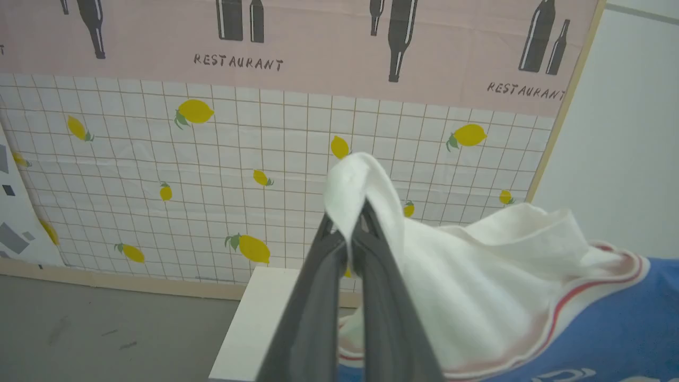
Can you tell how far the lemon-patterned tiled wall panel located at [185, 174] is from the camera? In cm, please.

57.4 cm

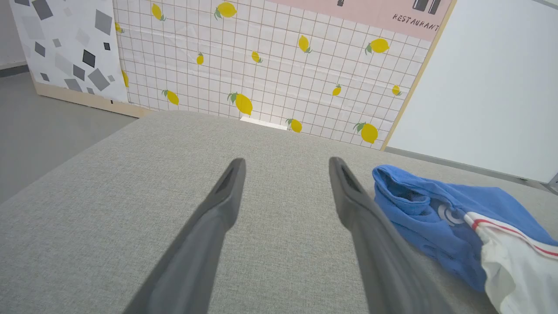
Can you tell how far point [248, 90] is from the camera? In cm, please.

89.3 cm

